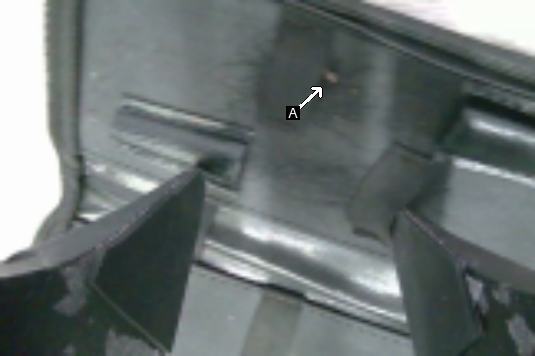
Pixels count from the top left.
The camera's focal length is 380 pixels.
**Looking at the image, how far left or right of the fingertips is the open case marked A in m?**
0.011 m to the right

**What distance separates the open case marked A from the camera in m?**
0.142 m

